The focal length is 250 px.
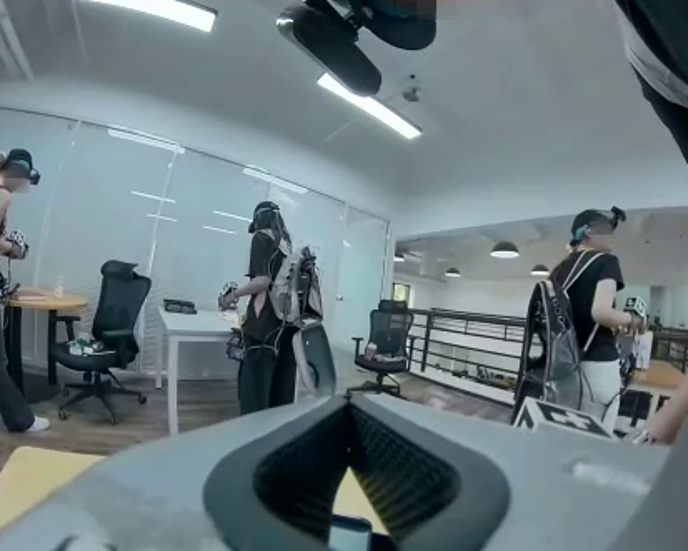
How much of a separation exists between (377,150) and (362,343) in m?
2.83

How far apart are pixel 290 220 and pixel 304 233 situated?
0.22 m

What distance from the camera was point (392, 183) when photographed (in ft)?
12.26

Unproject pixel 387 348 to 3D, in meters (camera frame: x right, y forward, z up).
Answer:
(0.450, 2.549, -0.763)

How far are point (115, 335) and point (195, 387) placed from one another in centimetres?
104.1

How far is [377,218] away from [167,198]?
266.4cm

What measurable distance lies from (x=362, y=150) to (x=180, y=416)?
366.2cm

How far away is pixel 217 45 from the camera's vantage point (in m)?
1.86

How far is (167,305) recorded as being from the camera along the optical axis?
5.788 ft

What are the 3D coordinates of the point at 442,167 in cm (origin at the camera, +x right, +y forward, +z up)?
(145.4, 339.8, 158.9)

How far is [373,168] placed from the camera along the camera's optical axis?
137.73 inches

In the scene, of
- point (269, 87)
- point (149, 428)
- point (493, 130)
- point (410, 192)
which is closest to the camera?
point (149, 428)

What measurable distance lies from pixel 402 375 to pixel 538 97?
152.33 inches

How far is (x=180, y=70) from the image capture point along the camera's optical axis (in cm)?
189.0

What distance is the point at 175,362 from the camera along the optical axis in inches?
49.03

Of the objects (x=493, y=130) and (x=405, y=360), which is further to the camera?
(x=493, y=130)

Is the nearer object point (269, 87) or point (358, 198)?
point (269, 87)

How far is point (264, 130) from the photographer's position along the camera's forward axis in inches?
99.53

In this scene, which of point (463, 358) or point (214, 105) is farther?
point (463, 358)

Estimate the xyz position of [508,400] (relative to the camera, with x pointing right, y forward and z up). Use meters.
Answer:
(1.878, 2.431, -1.435)

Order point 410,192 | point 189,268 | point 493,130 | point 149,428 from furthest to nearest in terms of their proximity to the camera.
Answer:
point 410,192, point 493,130, point 189,268, point 149,428

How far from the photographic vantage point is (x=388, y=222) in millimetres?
3711

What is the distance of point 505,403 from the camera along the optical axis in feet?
7.91
